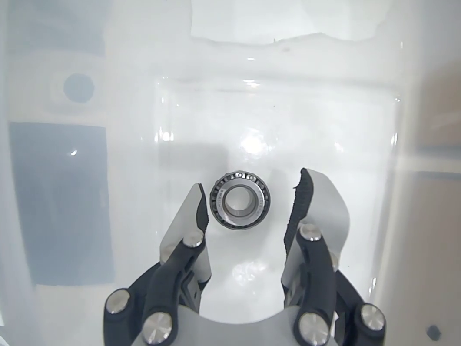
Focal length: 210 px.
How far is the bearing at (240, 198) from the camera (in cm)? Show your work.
Actual size ≈ 3.7 cm
Opposite edges: (240, 171), (240, 229)
Size in pixels = 229 − 171 = 58 px
Depth = focal length × actual size / size in pixels = 210 × 3.7 / 58 = 13.4 cm
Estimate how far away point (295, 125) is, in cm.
13.9
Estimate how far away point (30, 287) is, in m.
0.148
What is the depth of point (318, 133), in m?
0.141
